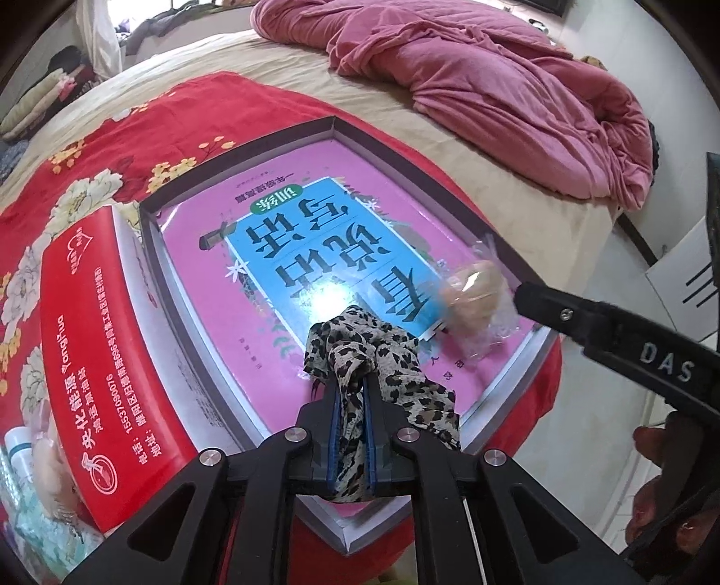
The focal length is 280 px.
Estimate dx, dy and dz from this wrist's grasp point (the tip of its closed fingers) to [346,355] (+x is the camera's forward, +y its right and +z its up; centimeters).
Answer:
(-1.0, -0.4, 1.4)

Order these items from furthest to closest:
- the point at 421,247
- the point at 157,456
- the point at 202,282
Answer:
the point at 421,247, the point at 202,282, the point at 157,456

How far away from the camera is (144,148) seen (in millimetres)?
261

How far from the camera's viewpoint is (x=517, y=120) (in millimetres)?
262

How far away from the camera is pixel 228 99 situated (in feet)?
1.069

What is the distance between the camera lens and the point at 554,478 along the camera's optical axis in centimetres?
56.6

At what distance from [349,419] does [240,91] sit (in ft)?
1.688

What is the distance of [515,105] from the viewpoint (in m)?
0.256

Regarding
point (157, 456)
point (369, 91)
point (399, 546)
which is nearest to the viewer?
point (157, 456)

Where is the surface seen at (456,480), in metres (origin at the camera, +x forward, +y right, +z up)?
(0.060, 0.027, -0.046)

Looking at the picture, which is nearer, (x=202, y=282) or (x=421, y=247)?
(x=202, y=282)

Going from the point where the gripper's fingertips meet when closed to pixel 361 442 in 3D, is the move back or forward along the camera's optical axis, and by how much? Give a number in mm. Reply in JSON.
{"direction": "back", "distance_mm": 27}

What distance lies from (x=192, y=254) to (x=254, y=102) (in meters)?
0.302

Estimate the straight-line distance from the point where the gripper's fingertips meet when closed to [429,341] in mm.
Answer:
73

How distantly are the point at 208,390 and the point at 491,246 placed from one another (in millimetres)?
226

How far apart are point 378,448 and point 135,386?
9.1cm

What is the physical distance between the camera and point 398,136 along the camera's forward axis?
0.998 feet

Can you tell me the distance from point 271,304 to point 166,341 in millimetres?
81

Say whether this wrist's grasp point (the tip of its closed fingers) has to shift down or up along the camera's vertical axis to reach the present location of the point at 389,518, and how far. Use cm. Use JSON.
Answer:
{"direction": "down", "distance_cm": 7.5}

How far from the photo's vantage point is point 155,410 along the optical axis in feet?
0.255

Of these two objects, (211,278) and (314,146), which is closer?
(211,278)

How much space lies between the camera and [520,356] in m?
0.179

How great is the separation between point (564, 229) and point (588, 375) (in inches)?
31.80

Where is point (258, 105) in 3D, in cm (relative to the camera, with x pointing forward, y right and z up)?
(31.5, -14.4, 30.2)

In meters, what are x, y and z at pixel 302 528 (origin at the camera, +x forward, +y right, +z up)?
(0.120, -0.030, -0.126)

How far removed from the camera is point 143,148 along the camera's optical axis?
0.857 feet

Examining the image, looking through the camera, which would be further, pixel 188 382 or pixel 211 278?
pixel 211 278
